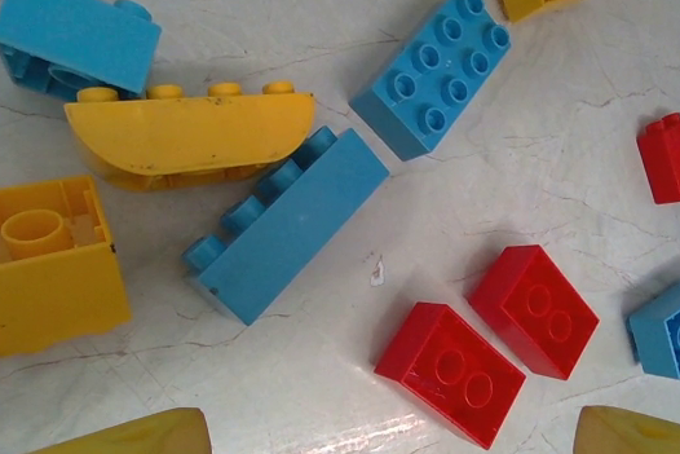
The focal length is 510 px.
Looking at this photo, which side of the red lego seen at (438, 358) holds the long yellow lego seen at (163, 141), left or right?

left

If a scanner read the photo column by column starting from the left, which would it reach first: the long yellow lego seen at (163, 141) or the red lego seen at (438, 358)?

the long yellow lego

